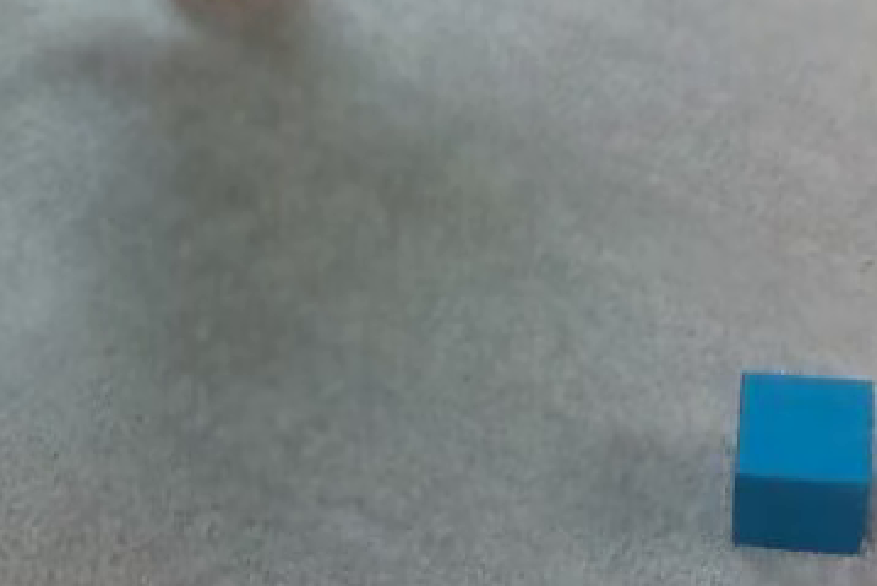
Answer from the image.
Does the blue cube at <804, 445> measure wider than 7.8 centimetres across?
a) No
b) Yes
a)
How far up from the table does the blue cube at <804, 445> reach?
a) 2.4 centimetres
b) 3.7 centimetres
b)
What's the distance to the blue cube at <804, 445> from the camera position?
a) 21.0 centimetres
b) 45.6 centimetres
b)
